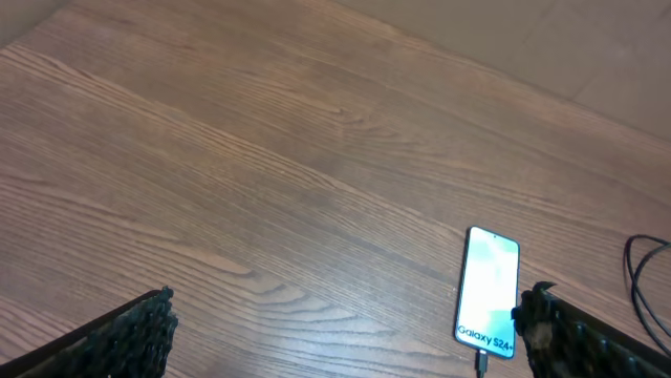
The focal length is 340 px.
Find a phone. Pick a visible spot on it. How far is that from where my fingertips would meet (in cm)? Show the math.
Where the fingertips would meet: pixel (333, 310), depth ~ 9.5 cm
Phone: pixel (488, 295), depth ~ 43.5 cm
Ahead = object depth - fingertip depth = 43.5 - 9.5 = 34.0 cm
Right of the fingertips ~ 19.5 cm
Down from the fingertips ~ 10.2 cm
Distance = sqrt(ahead**2 + right**2 + down**2) = sqrt(34.0**2 + 19.5**2 + 10.2**2) = 40.5 cm
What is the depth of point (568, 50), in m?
0.595
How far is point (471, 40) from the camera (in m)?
0.640
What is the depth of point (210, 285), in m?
0.384
